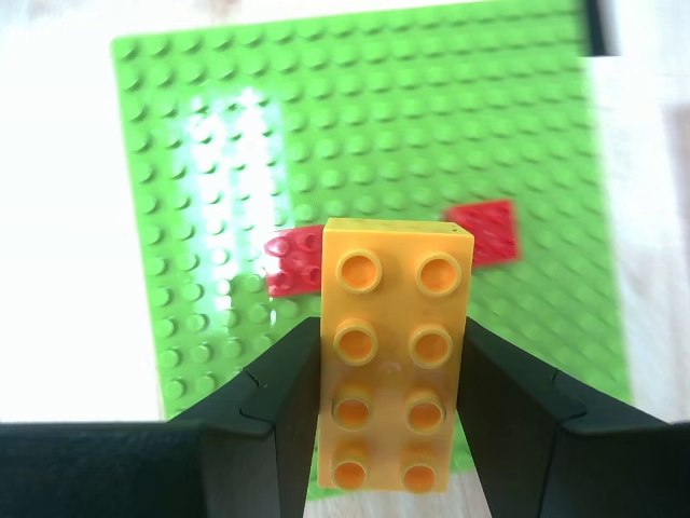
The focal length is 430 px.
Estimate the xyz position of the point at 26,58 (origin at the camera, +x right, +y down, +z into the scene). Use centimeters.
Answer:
(-17.0, -10.4, 22.0)

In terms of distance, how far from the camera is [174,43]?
223 mm

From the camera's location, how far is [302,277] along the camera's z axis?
214mm

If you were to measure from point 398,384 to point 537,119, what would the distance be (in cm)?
20.3

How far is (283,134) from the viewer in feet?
0.750

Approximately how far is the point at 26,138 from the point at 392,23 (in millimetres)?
205

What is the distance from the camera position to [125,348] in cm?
22.6

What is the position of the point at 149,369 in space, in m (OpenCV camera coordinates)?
(-0.109, 0.059, 0.227)

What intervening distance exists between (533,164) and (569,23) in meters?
0.084

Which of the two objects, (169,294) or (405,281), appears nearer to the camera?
(405,281)

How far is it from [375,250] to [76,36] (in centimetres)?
23.0

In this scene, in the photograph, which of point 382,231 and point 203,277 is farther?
point 203,277

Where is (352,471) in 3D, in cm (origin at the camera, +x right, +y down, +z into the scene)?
(0.0, 5.0, 10.0)

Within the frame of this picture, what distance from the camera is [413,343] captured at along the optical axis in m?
0.092

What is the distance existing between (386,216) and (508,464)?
0.171 metres

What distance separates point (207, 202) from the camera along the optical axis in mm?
224

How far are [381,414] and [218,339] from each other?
15.1 cm

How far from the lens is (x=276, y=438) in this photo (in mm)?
59

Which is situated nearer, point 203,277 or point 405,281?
point 405,281

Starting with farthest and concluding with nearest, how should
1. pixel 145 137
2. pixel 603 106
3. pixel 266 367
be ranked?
pixel 603 106 > pixel 145 137 > pixel 266 367

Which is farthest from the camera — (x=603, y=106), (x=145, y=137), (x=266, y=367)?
(x=603, y=106)

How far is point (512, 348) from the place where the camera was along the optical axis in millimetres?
86

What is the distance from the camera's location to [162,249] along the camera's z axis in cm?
22.4
